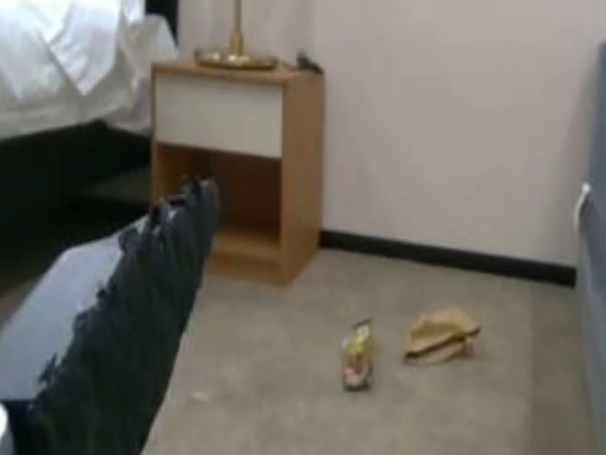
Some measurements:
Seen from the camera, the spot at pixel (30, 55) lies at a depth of 1414 mm.
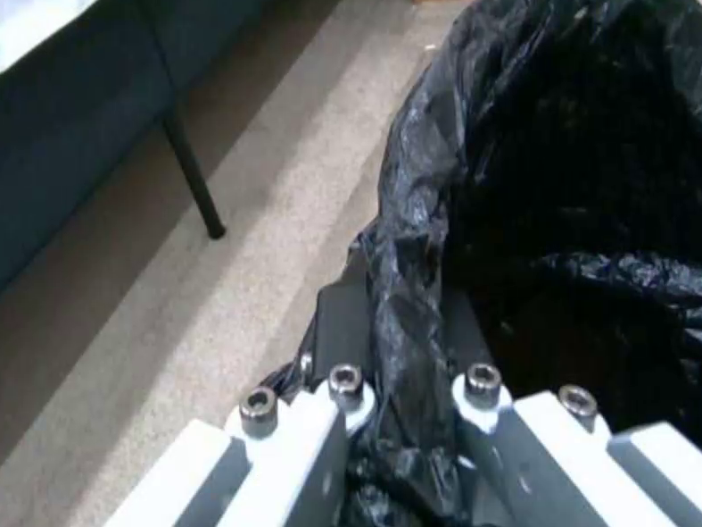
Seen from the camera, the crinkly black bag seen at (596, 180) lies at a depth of 182 mm.
